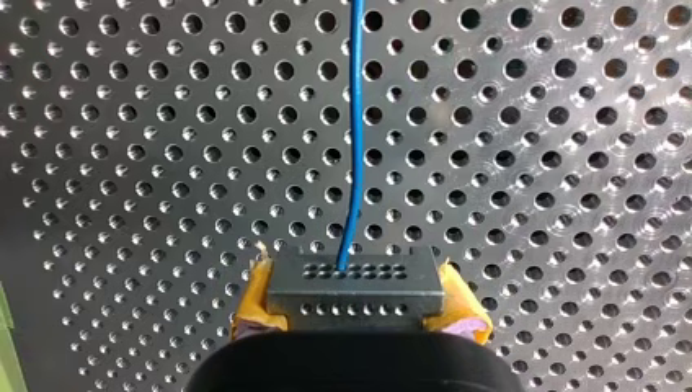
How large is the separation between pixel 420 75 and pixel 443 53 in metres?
0.014

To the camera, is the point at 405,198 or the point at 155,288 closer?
the point at 405,198

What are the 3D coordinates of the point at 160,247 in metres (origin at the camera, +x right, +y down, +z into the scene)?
(-0.104, 0.021, 0.273)

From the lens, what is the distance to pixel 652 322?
252mm

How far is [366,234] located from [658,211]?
137 mm

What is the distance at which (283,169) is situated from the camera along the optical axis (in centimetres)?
24.4

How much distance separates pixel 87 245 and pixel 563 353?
0.270m

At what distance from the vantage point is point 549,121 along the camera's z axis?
0.217 meters

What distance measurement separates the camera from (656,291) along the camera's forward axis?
24.5 centimetres

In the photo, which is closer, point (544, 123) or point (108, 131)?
point (544, 123)

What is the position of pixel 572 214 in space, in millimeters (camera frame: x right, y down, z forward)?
(106, 2, 234)

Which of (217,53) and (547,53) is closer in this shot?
(547,53)

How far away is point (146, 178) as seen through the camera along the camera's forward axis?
0.256 metres

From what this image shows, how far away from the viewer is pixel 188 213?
26.1 cm

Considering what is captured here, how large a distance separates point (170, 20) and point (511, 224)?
184 mm

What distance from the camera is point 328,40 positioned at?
0.215m

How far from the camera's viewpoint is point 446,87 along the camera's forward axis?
0.217 metres

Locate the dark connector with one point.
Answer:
(354, 283)
